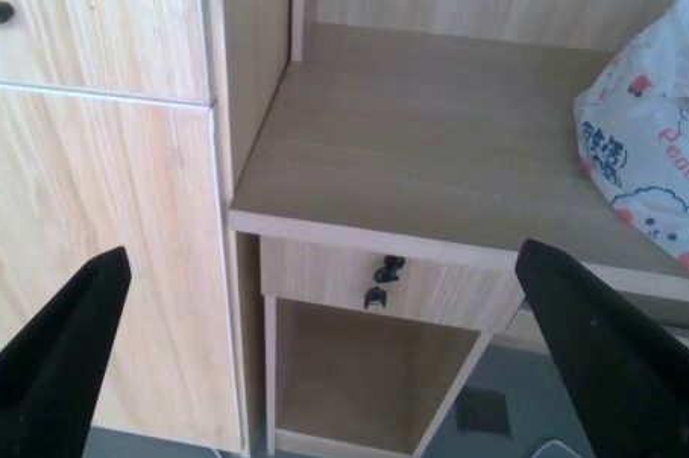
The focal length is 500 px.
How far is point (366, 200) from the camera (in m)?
0.525
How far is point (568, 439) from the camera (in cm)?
109.0
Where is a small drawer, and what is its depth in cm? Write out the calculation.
Pixel: (316, 273)
Opposite edges: (262, 263), (491, 301)
Apparent span = sqrt((491 - 262)^2 + (301 - 263)^2) = 232 px
True span ≈ 26.4 cm
Depth = focal length * true span / apparent span = 500 * 26.4 / 232 = 56.9 cm
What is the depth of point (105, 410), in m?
1.013
